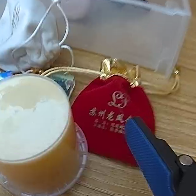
depth reading for point (87,127) (mm): 156
camera-to-point (184,18) distance (mm): 145
camera range to point (30,7) (mm): 153
depth order point (145,190) vs the red velvet pouch at (111,112) - farther: red velvet pouch at (111,112)
point (87,127)–point (184,18) distance (mm): 119
foreground pick, point (18,65) vs point (46,119): point (46,119)
